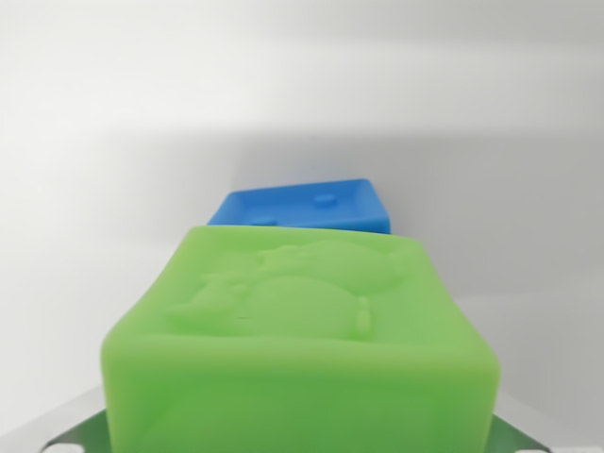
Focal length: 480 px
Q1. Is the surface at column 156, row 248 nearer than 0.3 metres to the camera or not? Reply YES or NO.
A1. YES

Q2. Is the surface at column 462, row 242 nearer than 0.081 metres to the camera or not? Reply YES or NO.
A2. NO

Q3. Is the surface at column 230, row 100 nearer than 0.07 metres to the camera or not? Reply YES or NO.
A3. NO

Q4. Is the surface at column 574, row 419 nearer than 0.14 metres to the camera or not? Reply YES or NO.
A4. NO

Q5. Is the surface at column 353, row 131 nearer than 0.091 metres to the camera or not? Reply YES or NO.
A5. NO

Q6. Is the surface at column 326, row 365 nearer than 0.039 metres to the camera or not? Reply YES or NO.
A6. NO

